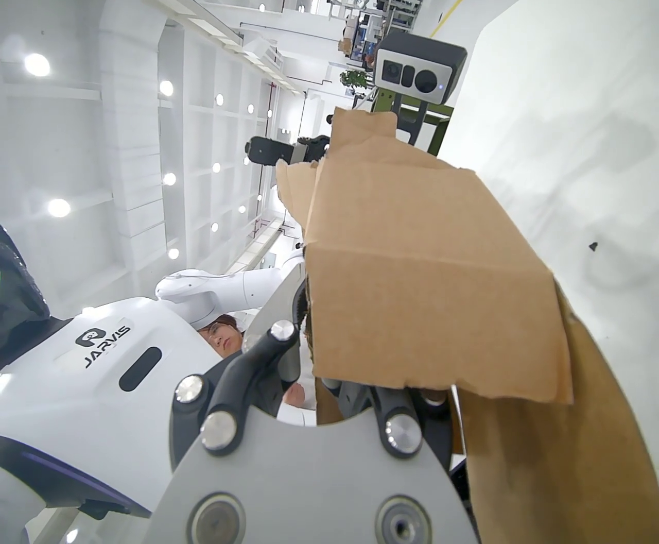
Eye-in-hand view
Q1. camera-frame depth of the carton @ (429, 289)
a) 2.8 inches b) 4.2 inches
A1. a

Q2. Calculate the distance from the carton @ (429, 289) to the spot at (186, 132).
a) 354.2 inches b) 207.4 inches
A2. b

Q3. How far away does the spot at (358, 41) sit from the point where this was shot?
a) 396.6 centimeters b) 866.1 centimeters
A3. a

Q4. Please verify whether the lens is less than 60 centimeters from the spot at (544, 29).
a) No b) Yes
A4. b

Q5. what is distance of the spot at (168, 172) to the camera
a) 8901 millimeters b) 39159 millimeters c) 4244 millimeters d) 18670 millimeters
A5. c

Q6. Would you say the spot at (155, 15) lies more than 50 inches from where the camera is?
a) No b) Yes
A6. b

